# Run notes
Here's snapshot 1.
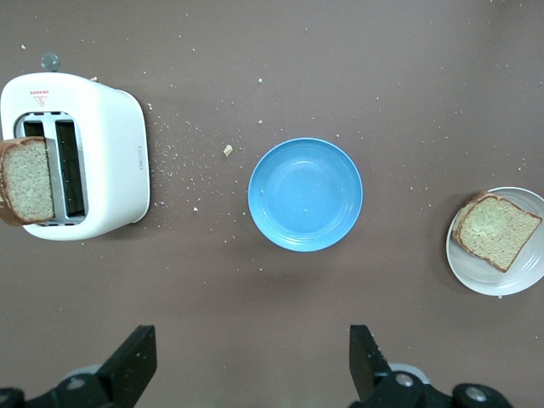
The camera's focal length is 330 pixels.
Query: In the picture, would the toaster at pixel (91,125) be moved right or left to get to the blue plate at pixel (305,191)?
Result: right
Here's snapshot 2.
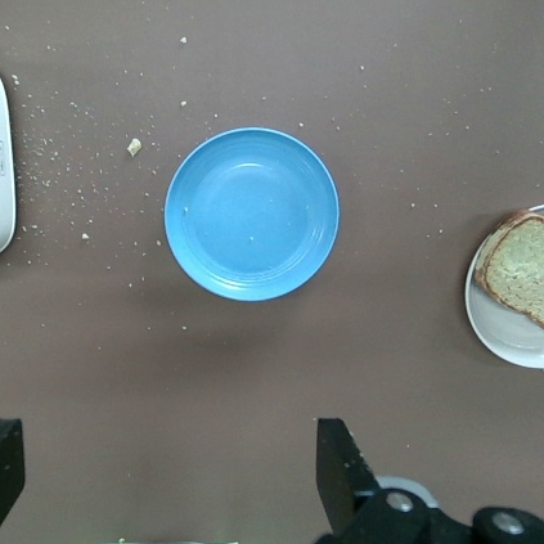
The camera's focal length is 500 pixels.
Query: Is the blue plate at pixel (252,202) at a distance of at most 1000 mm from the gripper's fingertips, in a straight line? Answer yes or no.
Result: yes
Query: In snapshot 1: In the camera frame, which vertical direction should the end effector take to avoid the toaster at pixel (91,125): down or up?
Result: down
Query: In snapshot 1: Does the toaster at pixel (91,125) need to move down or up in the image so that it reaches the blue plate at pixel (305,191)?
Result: down
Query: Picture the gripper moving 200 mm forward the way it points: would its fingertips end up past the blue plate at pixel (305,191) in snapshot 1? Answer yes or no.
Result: no
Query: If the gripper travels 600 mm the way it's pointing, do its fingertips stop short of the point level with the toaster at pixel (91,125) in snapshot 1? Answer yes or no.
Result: no
